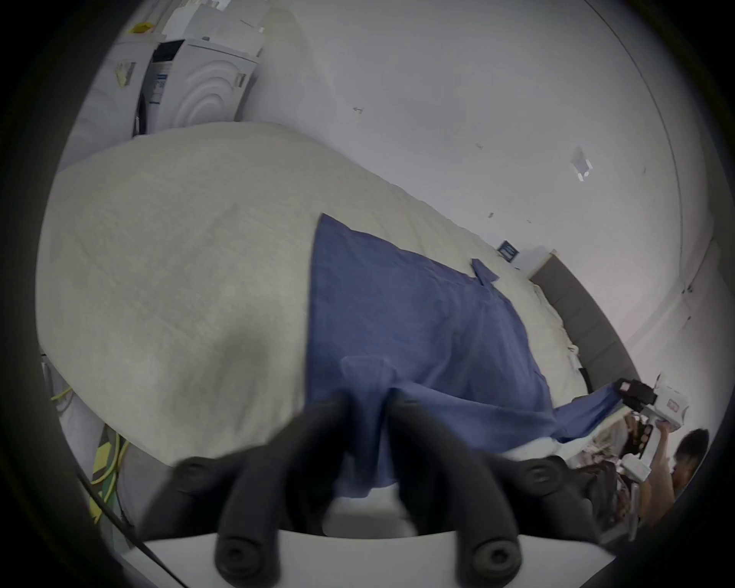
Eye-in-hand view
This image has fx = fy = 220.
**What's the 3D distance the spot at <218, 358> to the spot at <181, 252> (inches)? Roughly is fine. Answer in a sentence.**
distance from the spot at <218, 358> to the spot at <181, 252> is roughly 5 inches

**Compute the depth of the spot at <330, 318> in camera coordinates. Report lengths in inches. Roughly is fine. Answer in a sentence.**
The camera sees the spot at <330, 318> at a depth of 9 inches.

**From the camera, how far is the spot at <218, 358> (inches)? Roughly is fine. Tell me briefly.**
The spot at <218, 358> is at a depth of 6 inches.

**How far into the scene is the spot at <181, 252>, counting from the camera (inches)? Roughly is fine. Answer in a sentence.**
In camera coordinates, the spot at <181, 252> has a depth of 7 inches.

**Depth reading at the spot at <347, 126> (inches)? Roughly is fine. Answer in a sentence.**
Measured from the camera, the spot at <347, 126> is 36 inches away.

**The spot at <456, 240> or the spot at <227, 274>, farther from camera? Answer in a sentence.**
Depth comparison of the spot at <456, 240> and the spot at <227, 274>: the farther is the spot at <456, 240>.

